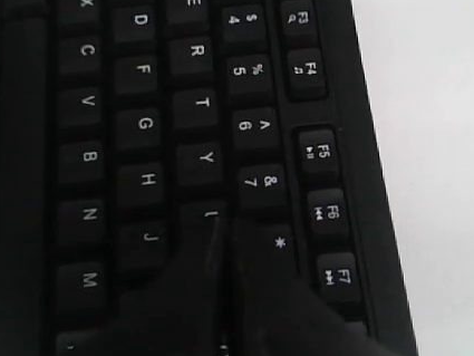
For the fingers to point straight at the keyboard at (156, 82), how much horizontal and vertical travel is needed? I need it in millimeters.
21 mm to the left; 25 mm up
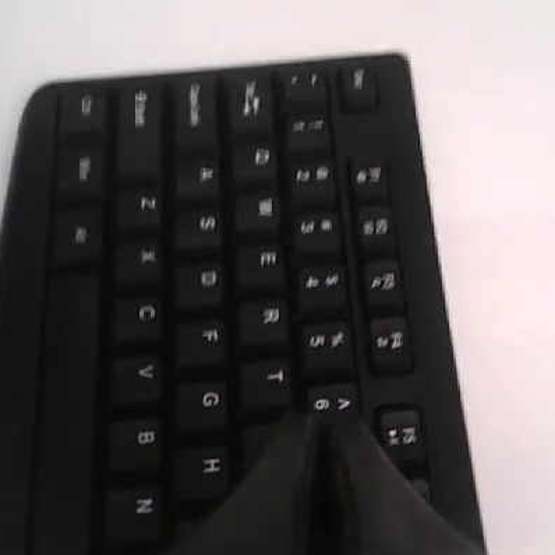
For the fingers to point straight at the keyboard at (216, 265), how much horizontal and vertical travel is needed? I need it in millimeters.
30 mm to the left; 10 mm up
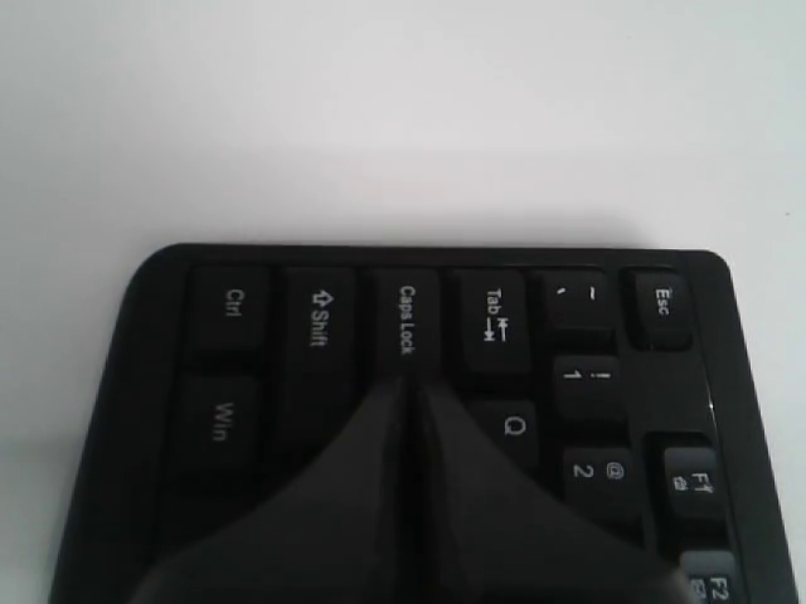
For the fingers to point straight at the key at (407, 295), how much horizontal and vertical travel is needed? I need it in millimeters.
0 mm to the left; 22 mm up
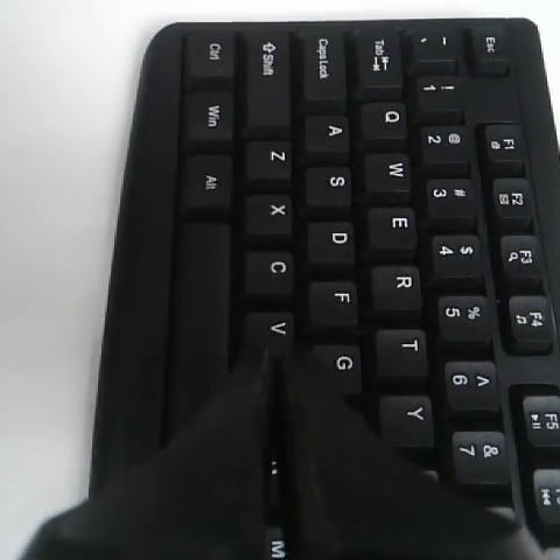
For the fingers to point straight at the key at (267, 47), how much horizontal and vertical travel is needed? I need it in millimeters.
1 mm to the left; 72 mm up
